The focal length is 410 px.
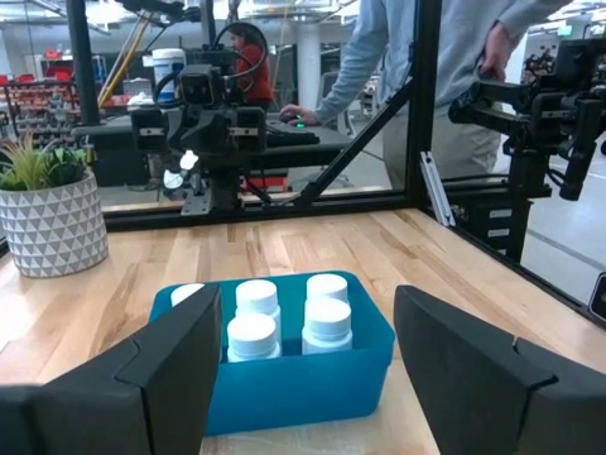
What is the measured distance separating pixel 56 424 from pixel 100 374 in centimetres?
2.4

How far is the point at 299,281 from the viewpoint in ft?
1.440

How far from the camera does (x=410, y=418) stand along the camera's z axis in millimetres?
375

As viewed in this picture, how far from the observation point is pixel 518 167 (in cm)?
89.7

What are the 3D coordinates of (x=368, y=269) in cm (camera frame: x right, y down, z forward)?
(10.1, 6.7, 65.4)

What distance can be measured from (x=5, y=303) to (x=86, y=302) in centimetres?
12.2

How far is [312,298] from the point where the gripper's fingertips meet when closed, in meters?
0.282

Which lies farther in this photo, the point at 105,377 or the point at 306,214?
the point at 306,214

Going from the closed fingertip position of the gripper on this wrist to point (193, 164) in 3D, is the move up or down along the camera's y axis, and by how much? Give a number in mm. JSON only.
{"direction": "up", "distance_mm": 110}

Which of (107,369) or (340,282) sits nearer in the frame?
(107,369)

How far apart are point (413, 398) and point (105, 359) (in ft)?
1.254

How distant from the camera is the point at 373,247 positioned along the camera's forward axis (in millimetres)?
753

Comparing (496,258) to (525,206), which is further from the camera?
(525,206)

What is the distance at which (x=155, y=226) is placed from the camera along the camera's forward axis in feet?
2.857

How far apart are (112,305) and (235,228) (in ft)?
1.175

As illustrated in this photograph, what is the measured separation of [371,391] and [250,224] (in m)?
0.586

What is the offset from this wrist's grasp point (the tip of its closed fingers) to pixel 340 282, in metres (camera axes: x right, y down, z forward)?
(0.033, 0.033, 0.289)

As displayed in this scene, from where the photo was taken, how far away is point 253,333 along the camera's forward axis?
0.333 m

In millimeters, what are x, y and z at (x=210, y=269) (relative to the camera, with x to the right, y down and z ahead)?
(-153, 69, 661)

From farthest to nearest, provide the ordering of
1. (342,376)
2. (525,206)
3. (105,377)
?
(525,206)
(342,376)
(105,377)

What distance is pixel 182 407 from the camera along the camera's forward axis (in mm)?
73

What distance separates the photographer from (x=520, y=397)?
0.063m

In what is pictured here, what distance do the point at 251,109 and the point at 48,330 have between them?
0.408 meters

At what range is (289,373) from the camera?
32.9 cm

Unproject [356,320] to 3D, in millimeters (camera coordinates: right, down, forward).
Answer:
(52, 92, 410)

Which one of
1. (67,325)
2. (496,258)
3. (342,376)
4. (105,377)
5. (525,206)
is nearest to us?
(105,377)

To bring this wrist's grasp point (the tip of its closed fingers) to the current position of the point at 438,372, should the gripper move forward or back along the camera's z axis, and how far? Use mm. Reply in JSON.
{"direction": "back", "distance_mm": 24}
